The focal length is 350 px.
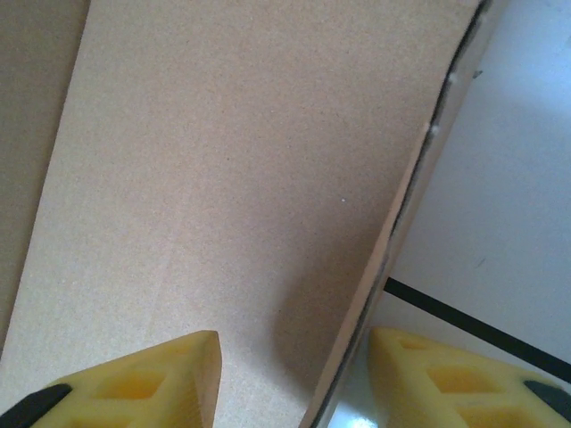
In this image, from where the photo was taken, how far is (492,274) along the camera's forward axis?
0.271 feet

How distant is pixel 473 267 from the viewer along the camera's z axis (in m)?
0.085

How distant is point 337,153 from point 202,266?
6.0 centimetres

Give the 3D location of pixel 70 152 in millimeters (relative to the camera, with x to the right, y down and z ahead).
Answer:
(-98, -30, 159)

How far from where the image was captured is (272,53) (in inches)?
4.41

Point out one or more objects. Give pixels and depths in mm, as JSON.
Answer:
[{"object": "paper box", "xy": [224, 178], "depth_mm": 119}]

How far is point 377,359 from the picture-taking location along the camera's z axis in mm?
84

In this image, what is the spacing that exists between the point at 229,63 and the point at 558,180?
0.330 ft

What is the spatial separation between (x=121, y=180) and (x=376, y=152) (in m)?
0.103

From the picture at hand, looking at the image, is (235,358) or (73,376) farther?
(235,358)

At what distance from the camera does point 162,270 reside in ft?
0.430

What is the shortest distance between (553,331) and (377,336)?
0.038m

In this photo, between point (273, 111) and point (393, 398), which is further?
point (273, 111)

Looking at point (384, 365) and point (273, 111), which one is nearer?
point (384, 365)

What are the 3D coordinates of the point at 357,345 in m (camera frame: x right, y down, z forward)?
(0.020, 0.035, 0.096)

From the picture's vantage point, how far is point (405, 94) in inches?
3.65

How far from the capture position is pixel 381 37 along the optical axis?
96mm

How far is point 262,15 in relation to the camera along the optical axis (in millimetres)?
114
